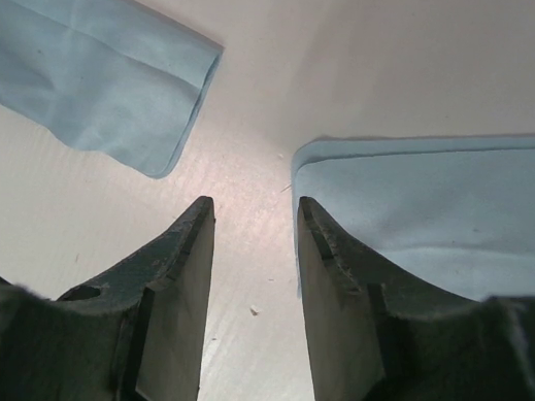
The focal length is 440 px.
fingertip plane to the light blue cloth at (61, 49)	8.3 cm.
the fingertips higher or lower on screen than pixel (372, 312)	Higher.
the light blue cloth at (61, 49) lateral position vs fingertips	Left 8.8 cm.
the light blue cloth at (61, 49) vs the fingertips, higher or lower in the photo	Higher.
